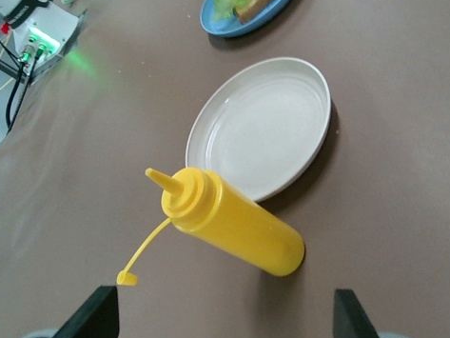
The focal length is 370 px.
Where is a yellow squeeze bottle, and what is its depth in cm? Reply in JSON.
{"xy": [201, 204], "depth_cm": 23.4}
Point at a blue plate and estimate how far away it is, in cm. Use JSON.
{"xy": [223, 28], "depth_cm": 60.8}
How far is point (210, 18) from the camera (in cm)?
62.6
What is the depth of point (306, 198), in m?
0.372
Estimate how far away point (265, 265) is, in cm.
31.1
